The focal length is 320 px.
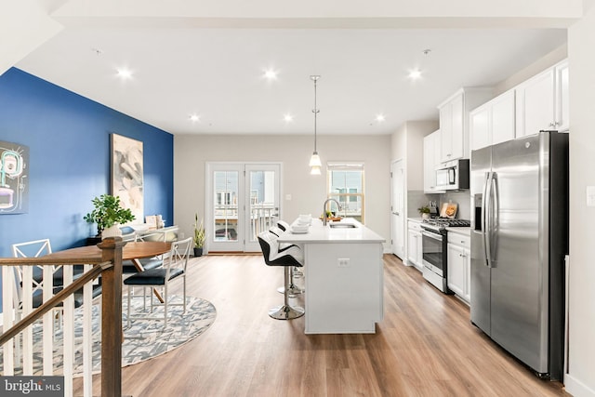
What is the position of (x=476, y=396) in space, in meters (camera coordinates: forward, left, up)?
(2.05, -1.14, -1.26)

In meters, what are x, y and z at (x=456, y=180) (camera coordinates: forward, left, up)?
(4.41, -2.16, 0.24)

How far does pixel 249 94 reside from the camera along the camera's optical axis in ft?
14.2

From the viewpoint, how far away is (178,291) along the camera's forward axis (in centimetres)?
438

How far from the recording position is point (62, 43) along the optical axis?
114 inches

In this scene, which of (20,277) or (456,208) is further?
(456,208)

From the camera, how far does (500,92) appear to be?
3.99 metres

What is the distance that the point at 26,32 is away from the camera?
191 cm

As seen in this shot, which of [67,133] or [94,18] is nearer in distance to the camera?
[94,18]

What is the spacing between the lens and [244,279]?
16.4 ft

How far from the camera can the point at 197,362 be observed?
8.24 feet

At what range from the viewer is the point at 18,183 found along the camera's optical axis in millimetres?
3426

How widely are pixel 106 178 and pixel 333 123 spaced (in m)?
3.89

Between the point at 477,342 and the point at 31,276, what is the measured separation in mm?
3292

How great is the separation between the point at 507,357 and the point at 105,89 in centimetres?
514

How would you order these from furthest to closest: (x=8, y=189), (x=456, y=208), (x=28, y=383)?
(x=456, y=208) → (x=8, y=189) → (x=28, y=383)

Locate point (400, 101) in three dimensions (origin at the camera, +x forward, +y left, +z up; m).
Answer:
(4.67, -1.48, 1.40)

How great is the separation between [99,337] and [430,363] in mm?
2884

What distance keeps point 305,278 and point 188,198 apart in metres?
4.97

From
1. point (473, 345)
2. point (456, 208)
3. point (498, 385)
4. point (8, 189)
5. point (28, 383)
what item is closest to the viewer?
point (28, 383)

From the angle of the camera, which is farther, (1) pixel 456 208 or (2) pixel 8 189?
(1) pixel 456 208

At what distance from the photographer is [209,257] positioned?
22.6 ft

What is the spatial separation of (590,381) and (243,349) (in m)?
2.37
